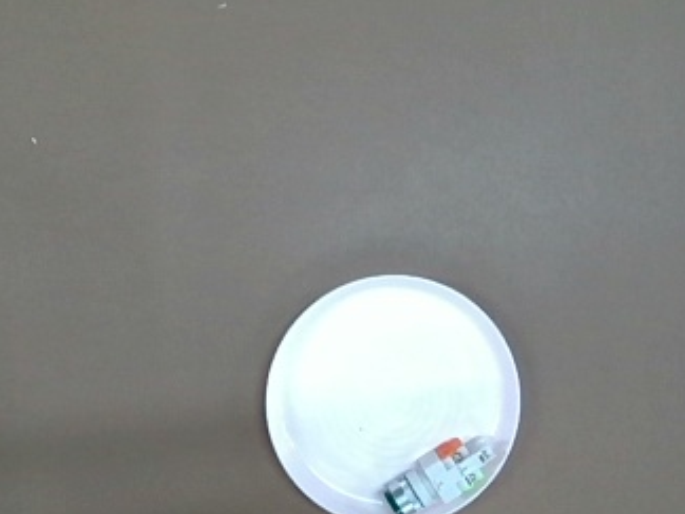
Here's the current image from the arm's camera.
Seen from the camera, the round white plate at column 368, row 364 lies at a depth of 60 centimeters.
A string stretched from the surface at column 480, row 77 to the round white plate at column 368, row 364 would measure 23 centimeters.
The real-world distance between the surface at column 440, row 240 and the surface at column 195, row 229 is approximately 18 centimeters.
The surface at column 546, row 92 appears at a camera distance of 62 centimeters.
